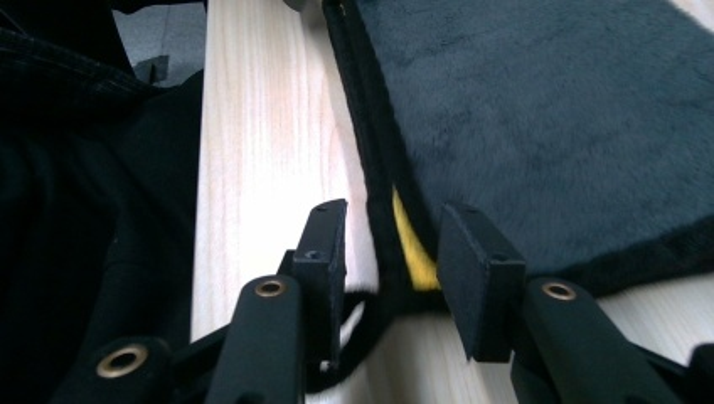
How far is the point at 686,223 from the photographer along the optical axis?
0.390ft

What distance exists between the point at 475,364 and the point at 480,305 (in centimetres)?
5.6

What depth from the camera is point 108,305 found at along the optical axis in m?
0.199

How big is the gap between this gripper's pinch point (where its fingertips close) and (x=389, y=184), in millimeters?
23

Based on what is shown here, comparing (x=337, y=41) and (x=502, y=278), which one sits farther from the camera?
(x=337, y=41)

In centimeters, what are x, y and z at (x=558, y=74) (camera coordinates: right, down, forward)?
(9.4, -5.9, 17.0)

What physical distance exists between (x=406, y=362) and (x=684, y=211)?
0.364 ft

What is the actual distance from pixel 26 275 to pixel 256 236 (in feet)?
0.454

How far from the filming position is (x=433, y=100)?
16.8 cm

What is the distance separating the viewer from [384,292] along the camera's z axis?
11.2 cm

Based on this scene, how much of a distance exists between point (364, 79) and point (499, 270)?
13.0cm

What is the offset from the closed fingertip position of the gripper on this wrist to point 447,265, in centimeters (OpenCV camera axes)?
(1.4, 0.9, -2.1)

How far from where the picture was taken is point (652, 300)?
0.120 meters

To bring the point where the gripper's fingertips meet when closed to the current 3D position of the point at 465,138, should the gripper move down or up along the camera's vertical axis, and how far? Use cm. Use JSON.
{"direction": "up", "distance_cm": 3.3}

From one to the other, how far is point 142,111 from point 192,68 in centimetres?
104.3

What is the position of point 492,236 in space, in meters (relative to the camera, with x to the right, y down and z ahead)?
(0.029, 0.007, 0.078)

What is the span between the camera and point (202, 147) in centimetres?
17.6

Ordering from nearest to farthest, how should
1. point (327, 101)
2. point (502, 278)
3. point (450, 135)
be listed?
point (502, 278), point (450, 135), point (327, 101)

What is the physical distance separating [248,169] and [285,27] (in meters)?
0.103

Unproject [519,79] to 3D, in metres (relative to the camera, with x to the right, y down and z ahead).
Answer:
(0.077, -0.057, 0.172)

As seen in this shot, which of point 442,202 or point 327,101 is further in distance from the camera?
point 327,101

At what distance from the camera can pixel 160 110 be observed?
11.77 inches

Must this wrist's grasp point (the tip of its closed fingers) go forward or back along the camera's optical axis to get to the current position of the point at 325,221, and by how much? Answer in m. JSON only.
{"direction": "back", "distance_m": 0.024}

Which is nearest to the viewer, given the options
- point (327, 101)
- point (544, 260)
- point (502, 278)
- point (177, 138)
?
point (502, 278)

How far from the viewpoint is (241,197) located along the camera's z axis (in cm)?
15.8

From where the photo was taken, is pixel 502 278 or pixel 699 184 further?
pixel 699 184

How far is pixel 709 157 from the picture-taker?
0.138 metres
